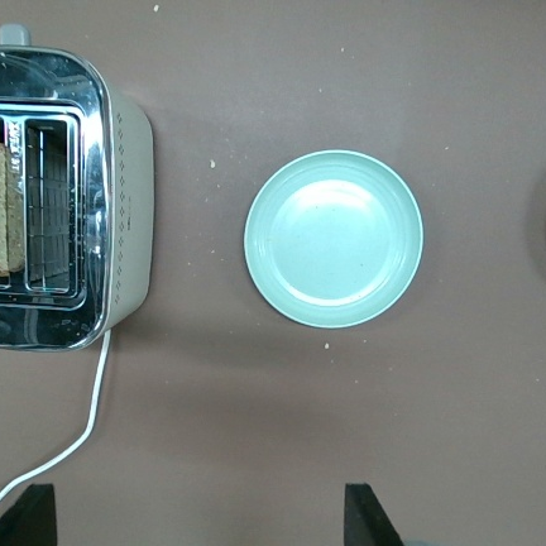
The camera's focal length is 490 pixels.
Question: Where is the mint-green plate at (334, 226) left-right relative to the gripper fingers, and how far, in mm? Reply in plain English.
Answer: The left/right gap between the gripper fingers and the mint-green plate at (334, 226) measures 126 millimetres to the right.

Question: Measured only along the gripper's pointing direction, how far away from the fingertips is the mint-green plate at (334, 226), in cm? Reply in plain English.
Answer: Depth-wise, along the approach, the mint-green plate at (334, 226) lies in front of the fingers by 41.0 centimetres.

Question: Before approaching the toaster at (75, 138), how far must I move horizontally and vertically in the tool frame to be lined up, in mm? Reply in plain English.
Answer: To line the gripper up with the toaster at (75, 138) in its own frame, it should move 116 millimetres to the left and 177 millimetres up.

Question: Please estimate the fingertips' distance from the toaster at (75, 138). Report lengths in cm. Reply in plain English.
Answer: From the end effector fingertips to the toaster at (75, 138) it is 32.0 centimetres.

